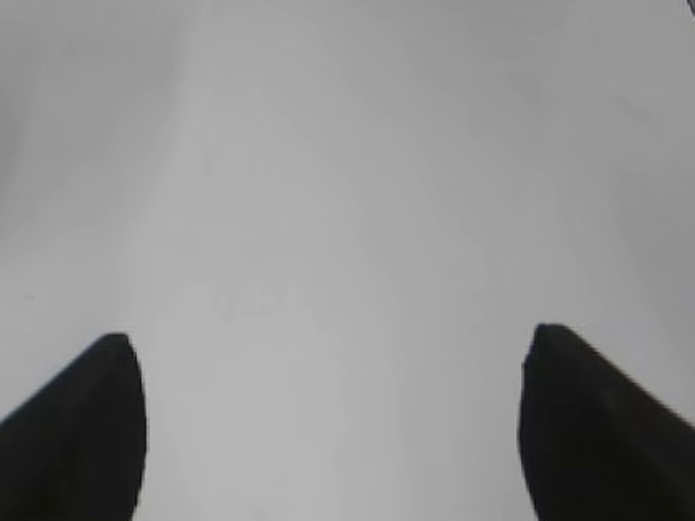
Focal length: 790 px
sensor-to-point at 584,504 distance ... 3.9 inches
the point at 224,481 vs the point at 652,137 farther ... The point at 652,137
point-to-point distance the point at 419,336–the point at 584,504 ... 11.2 inches
